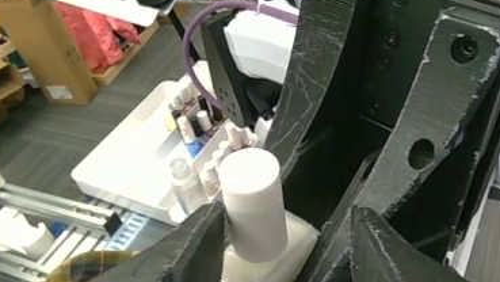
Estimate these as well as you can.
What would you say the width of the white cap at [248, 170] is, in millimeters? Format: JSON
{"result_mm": 15}
